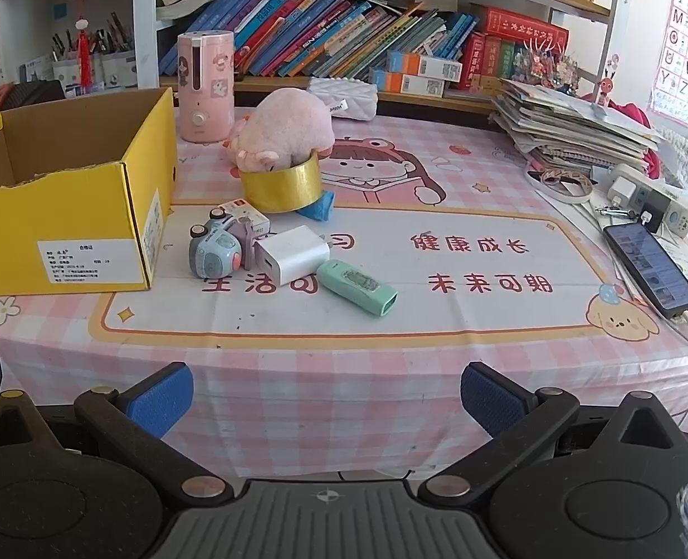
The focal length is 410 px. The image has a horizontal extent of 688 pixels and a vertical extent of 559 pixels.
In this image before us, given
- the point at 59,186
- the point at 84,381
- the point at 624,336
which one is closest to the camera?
the point at 59,186

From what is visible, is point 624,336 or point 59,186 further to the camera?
point 624,336

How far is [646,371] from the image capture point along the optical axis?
0.315 m

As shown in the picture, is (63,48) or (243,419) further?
(63,48)

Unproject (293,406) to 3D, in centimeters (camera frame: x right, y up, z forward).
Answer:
(-3.7, -9.5, 30.0)

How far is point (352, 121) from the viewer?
2.265ft

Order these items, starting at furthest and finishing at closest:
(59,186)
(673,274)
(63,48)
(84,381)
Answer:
(63,48) → (673,274) → (84,381) → (59,186)

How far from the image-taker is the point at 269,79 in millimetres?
749

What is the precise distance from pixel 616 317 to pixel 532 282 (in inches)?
3.99

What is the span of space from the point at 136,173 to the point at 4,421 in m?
0.253

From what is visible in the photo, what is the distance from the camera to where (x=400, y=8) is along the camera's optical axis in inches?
28.51

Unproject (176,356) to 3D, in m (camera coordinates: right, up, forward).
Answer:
(-0.118, -0.056, 0.275)

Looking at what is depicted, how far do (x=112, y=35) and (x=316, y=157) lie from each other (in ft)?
2.508

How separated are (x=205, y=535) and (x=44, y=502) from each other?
26mm

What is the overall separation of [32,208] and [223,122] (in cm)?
36.7

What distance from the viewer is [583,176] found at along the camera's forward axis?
573 mm

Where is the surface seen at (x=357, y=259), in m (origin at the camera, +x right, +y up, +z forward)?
(0.013, 0.018, 0.384)

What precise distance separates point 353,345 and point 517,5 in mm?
967

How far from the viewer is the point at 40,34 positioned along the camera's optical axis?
71.0 centimetres

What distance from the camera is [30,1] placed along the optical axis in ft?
2.038

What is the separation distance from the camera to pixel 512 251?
0.427 m

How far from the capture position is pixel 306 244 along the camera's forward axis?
35.0 cm
